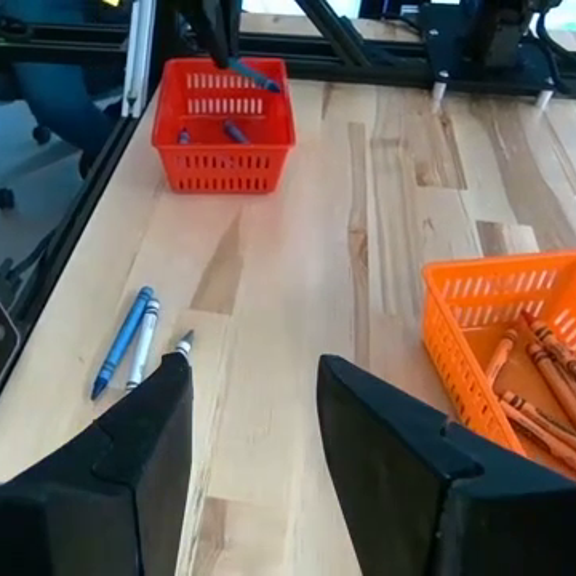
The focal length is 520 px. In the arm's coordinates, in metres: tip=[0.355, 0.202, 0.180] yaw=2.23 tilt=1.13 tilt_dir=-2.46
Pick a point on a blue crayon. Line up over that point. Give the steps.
Blue crayon: at (133, 319)
Where the gripper would land: below the image
Error right in the image ≈ -0.072 m
Error up in the image ≈ 0.167 m
Image right, in the arm's axes = (cos(yaw), sin(yaw)) = (cos(2.23), sin(2.23)) = (-0.612, 0.790)
Image up, in the arm's axes = (-sin(yaw), cos(yaw)) = (-0.790, -0.612)
Move = error right × image right + error up × image up = -0.072 × (-0.612, 0.790) + 0.167 × (-0.790, -0.612) = (-0.088, -0.159) m
Goal = tip + move = (0.355, 0.202) + (-0.088, -0.159) = (0.267, 0.043) m
Distance to move = √((-0.088)² + (-0.159)²) = 0.182 m
Lined up already (within 0.02 m)? 0.182 ≥ 0.02, so no
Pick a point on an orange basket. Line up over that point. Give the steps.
Orange basket: at (215, 165)
Where the gripper would land: below the image
Error right in the image ≈ -0.015 m
Error up in the image ≈ 0.302 m
Image right, in the arm's axes = (cos(yaw), sin(yaw)) = (cos(2.23), sin(2.23)) = (-0.612, 0.790)
Image up, in the arm's axes = (-sin(yaw), cos(yaw)) = (-0.790, -0.612)
Move = error right × image right + error up × image up = -0.015 × (-0.612, 0.790) + 0.302 × (-0.790, -0.612) = (-0.229, -0.197) m
Goal = tip + move = (0.355, 0.202) + (-0.229, -0.197) = (0.126, 0.005) m
Distance to move = √((-0.229)² + (-0.197)²) = 0.302 m
Lined up already (within 0.02 m)? 0.302 ≥ 0.02, so no
